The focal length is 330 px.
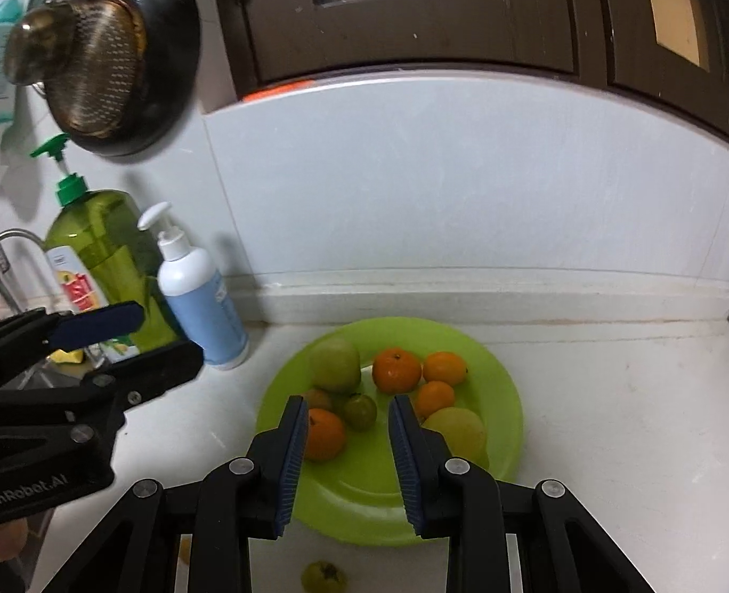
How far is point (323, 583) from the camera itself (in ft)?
0.472

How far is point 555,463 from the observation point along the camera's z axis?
0.209 meters

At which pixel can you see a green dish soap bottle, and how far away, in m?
(98,264), 0.220 m

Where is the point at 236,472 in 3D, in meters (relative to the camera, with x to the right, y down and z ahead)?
(-0.032, 0.044, 0.069)

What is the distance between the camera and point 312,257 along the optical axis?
33.9 cm

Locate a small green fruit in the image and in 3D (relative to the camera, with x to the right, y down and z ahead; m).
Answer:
(361,411), at (-0.002, 0.090, 0.247)

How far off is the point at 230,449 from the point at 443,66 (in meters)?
0.413

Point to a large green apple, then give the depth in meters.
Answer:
(335, 363), 0.265 meters

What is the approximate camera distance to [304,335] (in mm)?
365

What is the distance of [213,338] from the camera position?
29.9 centimetres

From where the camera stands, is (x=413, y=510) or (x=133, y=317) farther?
(x=133, y=317)

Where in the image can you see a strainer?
(98, 61)

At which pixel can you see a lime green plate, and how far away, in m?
[498,392], 0.255 m

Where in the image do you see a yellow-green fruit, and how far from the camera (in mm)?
(455,432), 200 mm

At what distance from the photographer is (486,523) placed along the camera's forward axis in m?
0.054

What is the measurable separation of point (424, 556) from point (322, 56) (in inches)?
17.26

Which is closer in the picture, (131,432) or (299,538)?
(299,538)

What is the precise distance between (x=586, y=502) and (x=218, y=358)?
36.9 centimetres

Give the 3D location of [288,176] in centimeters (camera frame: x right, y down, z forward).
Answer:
(-6.9, -11.2, 28.6)

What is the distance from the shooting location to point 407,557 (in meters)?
0.172

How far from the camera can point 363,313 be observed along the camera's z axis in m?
0.358

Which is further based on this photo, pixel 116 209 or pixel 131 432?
pixel 131 432

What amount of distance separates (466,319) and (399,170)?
0.564 ft
